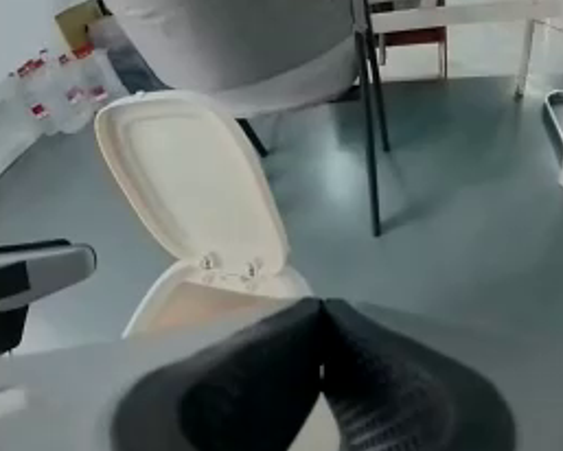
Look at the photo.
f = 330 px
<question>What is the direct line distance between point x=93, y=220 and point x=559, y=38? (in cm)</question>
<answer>319.0 cm or so.</answer>
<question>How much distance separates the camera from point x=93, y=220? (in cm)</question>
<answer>That's 139.6 cm.</answer>
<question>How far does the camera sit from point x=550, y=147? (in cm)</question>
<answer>The camera is 85.9 cm from point x=550, y=147.</answer>
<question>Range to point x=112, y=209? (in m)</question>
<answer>I'd estimate 1.407 m.</answer>
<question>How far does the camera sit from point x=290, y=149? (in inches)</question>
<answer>I'd say 49.8 in.</answer>
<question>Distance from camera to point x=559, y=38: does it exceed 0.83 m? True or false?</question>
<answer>True</answer>
